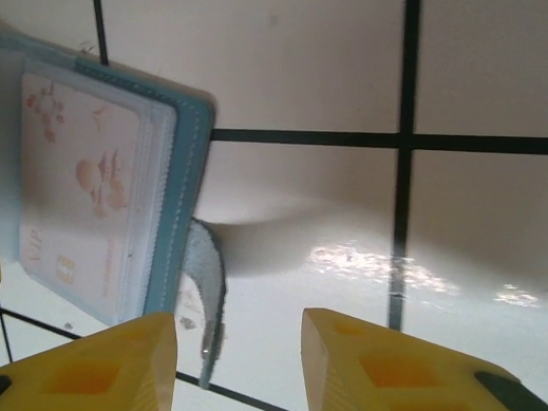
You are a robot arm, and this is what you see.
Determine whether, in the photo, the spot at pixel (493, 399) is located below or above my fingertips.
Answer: below
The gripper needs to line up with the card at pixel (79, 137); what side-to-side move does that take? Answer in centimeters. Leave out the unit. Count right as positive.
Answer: -5.7
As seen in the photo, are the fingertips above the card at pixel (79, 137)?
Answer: no
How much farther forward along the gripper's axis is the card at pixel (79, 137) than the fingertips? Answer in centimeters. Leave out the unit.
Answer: 7.4
